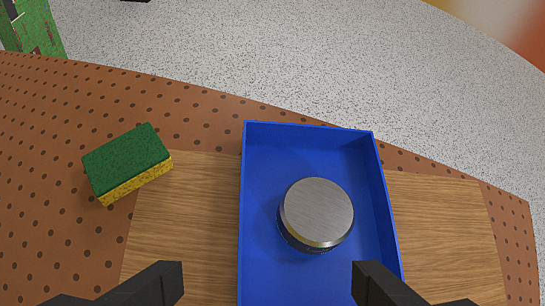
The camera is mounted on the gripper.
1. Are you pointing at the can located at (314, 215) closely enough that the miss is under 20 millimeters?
No
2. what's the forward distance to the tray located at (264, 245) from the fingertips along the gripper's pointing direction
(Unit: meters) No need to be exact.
Roughly 0.16 meters
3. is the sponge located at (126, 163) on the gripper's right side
No
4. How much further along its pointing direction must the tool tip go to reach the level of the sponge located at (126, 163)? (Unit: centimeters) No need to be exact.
Roughly 15 centimeters
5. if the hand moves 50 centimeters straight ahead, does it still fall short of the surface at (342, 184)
No
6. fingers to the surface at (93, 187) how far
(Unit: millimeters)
Roughly 247 millimeters
